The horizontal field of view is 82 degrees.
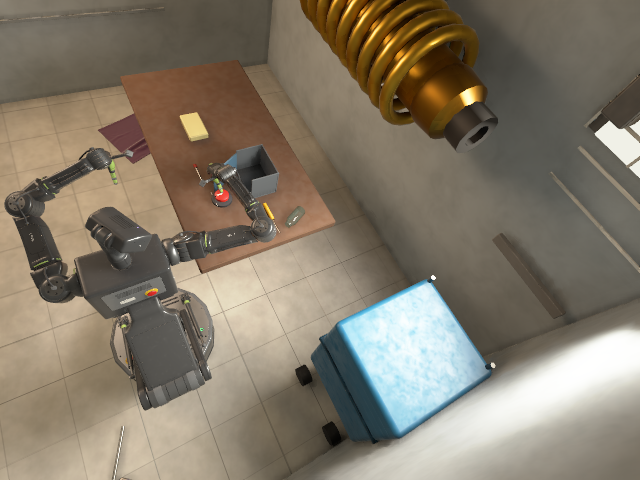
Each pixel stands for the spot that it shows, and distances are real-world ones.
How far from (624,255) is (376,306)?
93.7cm

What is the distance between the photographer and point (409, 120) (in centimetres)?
163.3

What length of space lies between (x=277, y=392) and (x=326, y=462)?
0.549 meters

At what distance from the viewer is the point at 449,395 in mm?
1432

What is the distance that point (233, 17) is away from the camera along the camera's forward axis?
10.117 ft

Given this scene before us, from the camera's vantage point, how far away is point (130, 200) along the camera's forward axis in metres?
2.602

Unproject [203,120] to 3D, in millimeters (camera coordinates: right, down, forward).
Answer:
(-641, -657, 2017)

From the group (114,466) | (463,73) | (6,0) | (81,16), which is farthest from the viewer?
(81,16)

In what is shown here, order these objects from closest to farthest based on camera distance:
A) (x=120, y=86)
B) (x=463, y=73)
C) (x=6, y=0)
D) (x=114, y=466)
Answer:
(x=463, y=73) < (x=114, y=466) < (x=6, y=0) < (x=120, y=86)

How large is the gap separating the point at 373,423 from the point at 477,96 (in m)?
1.313

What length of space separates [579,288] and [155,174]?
2.720 metres

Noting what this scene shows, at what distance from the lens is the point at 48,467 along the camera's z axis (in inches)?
71.00

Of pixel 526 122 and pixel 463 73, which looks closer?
pixel 463 73

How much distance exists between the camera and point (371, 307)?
5.099 feet

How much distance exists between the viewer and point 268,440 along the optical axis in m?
2.047

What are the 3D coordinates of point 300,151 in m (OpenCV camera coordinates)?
(-0.167, -0.760, 3.151)

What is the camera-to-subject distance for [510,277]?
1903 mm

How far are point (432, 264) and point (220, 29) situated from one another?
260.8 cm

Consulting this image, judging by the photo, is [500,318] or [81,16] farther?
[81,16]

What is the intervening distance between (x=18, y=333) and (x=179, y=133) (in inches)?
57.05

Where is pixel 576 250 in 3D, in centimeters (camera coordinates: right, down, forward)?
(108.7, 4.5, 155.5)

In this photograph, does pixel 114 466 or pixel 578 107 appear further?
pixel 114 466

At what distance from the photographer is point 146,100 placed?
200.6 centimetres
